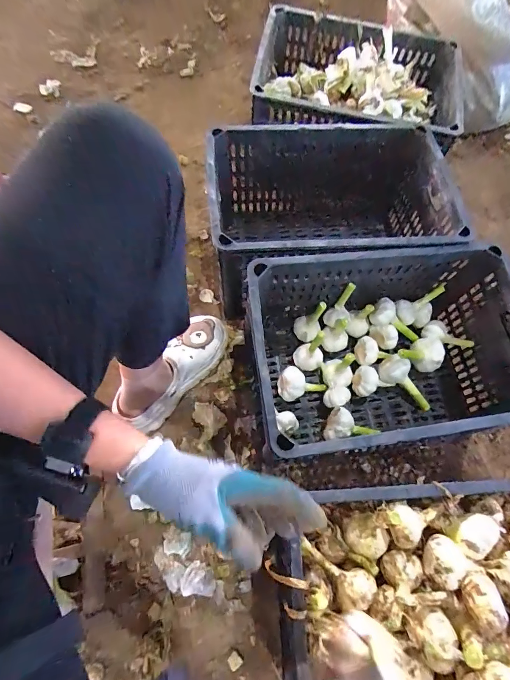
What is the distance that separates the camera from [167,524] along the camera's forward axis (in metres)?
0.595

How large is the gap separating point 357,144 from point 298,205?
0.179 meters

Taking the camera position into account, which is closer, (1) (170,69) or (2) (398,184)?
(2) (398,184)

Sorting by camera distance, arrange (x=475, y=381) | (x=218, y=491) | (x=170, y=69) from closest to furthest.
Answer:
(x=218, y=491)
(x=475, y=381)
(x=170, y=69)

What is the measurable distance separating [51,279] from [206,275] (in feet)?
1.380

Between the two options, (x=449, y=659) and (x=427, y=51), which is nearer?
(x=449, y=659)

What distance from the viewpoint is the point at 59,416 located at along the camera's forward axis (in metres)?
0.294

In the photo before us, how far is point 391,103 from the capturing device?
2.601 feet

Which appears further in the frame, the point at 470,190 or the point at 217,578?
the point at 470,190

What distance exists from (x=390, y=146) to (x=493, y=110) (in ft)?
1.474

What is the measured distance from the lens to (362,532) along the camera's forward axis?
0.407 m

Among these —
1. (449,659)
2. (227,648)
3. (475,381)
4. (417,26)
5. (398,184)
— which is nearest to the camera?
(449,659)

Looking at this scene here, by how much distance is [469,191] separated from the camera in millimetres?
927

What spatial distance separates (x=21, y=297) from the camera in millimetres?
927

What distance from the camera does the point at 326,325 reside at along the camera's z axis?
2.279 feet

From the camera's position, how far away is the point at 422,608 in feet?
1.165

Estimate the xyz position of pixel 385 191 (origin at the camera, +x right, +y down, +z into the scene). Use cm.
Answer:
(31.0, -34.4, 81.6)

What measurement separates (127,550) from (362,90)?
1076 mm

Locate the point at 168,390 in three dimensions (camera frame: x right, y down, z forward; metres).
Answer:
(-0.153, 0.096, 0.614)

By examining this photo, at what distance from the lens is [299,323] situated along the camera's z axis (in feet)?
2.241

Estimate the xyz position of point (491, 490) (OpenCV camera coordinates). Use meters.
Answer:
(0.313, 0.200, 0.424)

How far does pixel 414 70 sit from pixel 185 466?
3.500 ft

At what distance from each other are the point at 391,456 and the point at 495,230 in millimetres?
728
